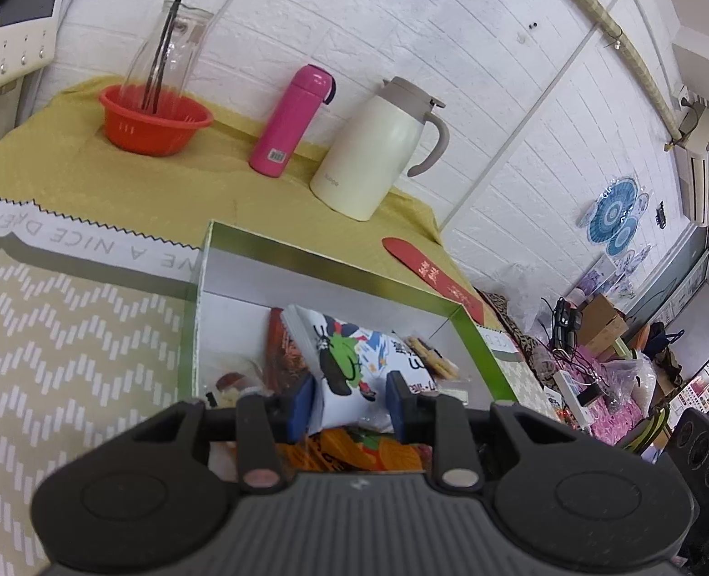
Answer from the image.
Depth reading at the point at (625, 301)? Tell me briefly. Depth: 162.3 cm.
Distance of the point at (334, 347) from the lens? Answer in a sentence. It's 15.5 cm away.
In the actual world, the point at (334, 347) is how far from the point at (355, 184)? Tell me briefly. Around 45.4 cm.
